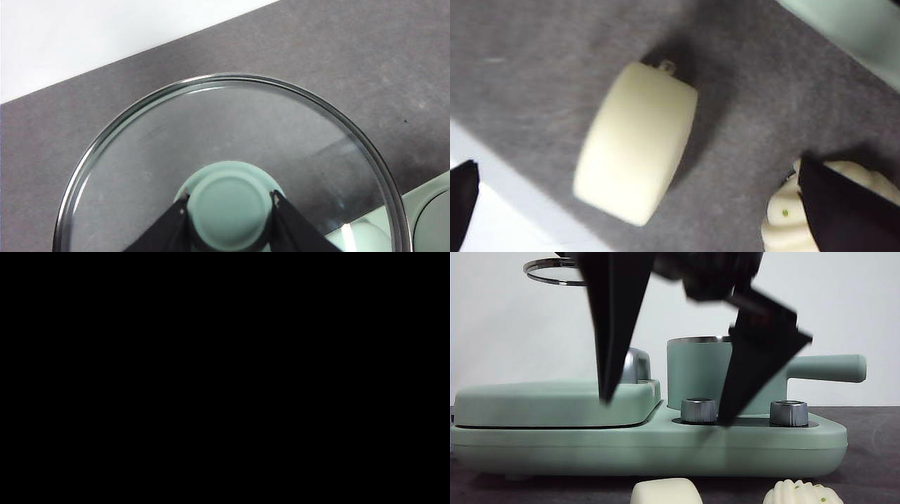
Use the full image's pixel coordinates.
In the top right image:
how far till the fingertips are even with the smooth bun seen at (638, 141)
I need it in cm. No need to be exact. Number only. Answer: 4
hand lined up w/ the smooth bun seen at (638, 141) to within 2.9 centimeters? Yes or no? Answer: yes
